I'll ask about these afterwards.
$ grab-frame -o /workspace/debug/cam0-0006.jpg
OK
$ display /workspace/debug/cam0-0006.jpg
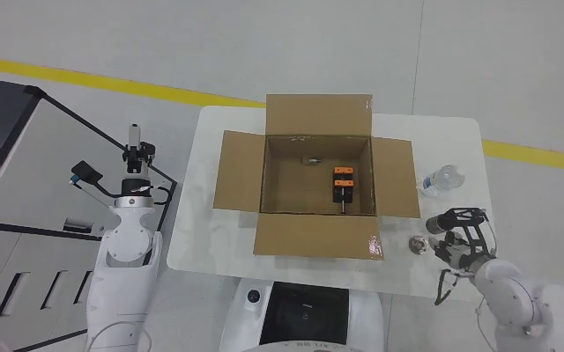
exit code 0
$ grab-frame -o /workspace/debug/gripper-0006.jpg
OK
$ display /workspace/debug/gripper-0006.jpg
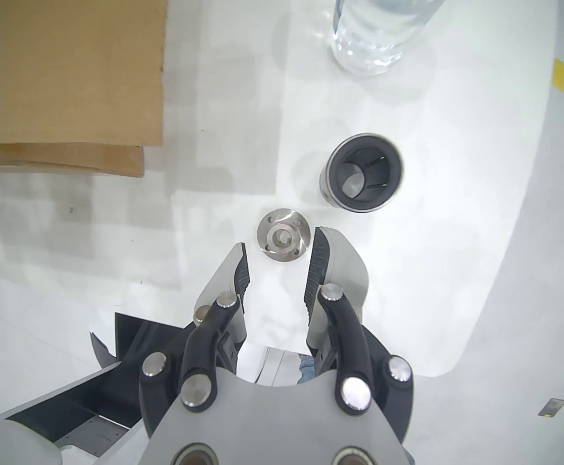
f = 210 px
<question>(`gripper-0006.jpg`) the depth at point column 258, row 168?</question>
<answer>Around 22.1 centimeters.</answer>
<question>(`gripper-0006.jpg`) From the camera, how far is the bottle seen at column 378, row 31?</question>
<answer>Around 12.2 centimeters.</answer>
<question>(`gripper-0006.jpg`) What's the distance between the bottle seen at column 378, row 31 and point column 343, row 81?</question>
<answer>Around 7.6 centimeters.</answer>
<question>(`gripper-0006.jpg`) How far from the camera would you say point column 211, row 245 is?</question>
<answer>Around 24.4 centimeters.</answer>
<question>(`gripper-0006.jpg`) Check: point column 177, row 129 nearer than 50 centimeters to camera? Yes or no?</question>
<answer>Yes.</answer>
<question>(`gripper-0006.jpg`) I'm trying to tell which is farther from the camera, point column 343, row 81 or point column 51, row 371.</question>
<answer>Point column 51, row 371.</answer>
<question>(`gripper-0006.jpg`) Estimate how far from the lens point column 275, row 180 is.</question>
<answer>Around 22.1 centimeters.</answer>
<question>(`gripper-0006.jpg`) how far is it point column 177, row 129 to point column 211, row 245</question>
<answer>Around 13.0 centimeters.</answer>
